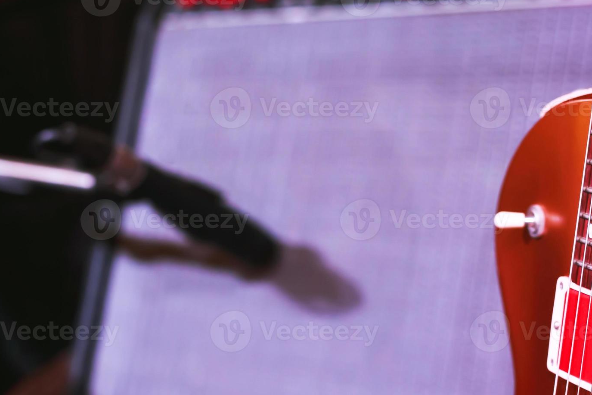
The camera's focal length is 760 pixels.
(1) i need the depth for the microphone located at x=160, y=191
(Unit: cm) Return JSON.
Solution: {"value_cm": 51.0}
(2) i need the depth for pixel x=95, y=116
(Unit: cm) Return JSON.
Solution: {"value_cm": 75.8}
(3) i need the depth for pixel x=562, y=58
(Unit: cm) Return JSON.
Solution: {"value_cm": 43.7}
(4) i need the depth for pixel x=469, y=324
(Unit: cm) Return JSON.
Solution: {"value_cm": 46.1}
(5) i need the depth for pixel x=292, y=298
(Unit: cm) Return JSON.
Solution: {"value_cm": 54.0}
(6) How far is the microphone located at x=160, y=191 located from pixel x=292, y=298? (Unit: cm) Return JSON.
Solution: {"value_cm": 11.7}
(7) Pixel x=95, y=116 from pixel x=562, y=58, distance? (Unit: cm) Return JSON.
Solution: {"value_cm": 51.0}
